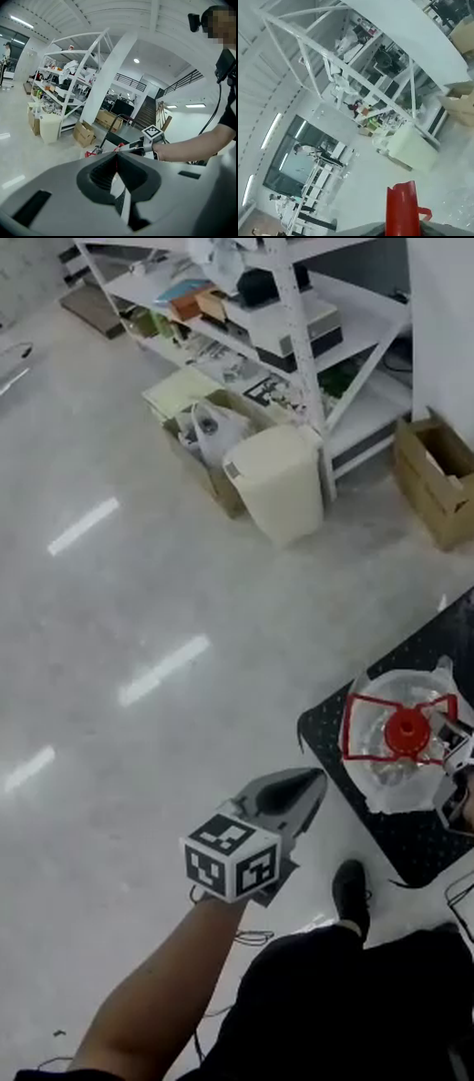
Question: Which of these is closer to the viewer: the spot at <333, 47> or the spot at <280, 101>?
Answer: the spot at <333, 47>

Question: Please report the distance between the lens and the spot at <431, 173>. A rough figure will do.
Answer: 98 centimetres

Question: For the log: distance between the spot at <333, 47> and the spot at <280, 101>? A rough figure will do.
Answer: 384 centimetres

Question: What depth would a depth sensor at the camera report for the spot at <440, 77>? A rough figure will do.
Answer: 103 centimetres

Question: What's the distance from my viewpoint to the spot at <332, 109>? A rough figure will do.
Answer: 592 centimetres

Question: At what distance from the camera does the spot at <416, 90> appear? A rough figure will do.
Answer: 162 centimetres

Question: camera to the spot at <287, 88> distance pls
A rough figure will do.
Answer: 483 centimetres

